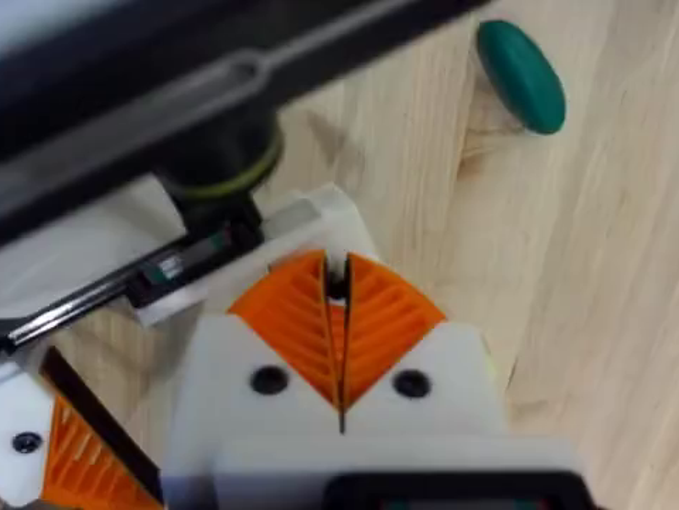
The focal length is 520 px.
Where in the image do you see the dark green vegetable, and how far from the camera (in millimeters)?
(522, 74), 338 millimeters

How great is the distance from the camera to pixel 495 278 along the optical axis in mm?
427

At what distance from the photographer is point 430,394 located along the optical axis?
0.138 m

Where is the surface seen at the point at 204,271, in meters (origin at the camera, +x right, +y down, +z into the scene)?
(-0.044, 0.005, 0.167)

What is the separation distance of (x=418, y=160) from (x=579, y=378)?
0.900 feet

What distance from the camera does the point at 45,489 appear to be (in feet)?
0.666

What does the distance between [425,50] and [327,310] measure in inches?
9.43

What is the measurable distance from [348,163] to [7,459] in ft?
0.846

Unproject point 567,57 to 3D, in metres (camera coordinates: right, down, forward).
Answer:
(0.161, -0.139, 0.366)

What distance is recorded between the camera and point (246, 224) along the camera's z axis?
16.8 cm

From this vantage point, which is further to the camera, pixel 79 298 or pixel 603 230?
pixel 603 230

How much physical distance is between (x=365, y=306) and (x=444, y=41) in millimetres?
243

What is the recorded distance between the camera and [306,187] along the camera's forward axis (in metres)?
0.365

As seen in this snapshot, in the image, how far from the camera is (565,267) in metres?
0.436

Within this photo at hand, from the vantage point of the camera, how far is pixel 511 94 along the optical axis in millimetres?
351

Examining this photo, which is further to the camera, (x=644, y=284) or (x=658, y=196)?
(x=644, y=284)

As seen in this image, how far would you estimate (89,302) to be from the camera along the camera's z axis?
0.549ft

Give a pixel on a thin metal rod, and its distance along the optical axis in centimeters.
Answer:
[81, 306], 16.8 centimeters

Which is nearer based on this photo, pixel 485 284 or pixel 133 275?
pixel 133 275
